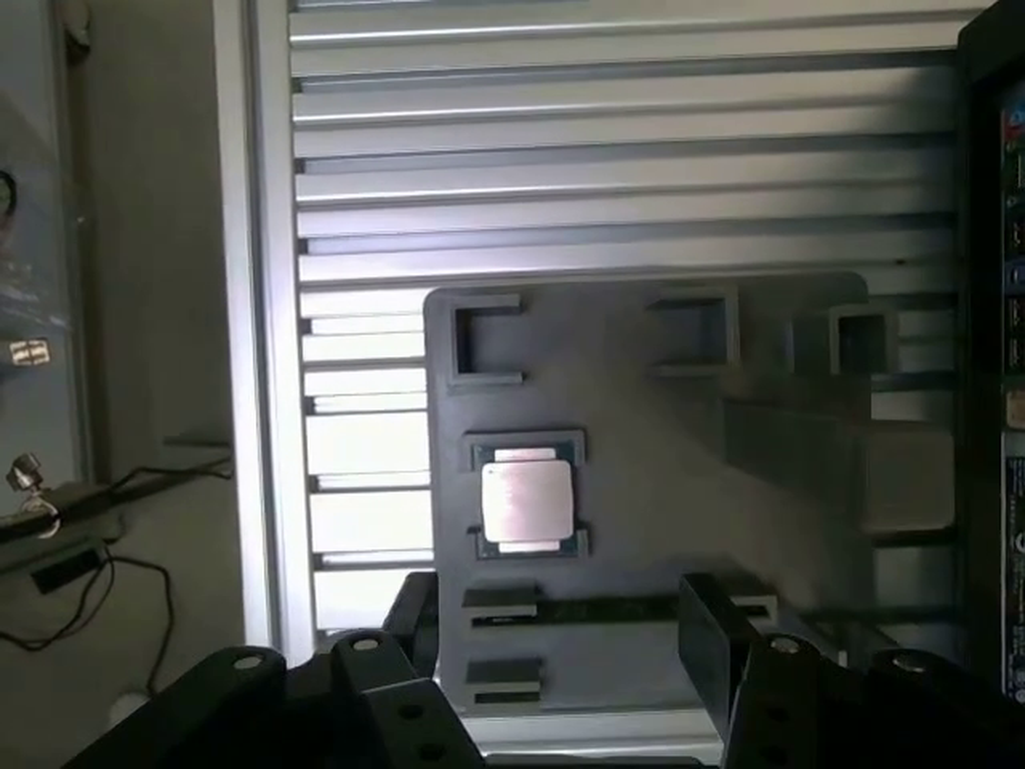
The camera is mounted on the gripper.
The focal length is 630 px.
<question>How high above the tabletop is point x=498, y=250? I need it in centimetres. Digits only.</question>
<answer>0.0</answer>
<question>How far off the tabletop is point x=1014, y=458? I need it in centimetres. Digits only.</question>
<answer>2.1</answer>
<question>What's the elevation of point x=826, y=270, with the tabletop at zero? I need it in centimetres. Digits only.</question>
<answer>0.0</answer>
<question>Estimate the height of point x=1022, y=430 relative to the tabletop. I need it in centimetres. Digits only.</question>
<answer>2.7</answer>
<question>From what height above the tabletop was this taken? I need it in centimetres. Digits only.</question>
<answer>31.0</answer>
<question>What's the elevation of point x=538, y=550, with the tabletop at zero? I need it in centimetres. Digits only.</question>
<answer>1.9</answer>
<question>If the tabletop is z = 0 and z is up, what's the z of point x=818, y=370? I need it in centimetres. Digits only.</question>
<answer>3.1</answer>
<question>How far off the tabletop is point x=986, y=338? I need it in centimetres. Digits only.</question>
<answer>1.5</answer>
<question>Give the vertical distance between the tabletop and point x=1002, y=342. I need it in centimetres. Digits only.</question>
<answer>2.2</answer>
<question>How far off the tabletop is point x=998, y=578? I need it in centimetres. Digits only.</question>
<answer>1.8</answer>
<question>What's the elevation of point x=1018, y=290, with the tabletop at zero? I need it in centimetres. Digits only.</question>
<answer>2.8</answer>
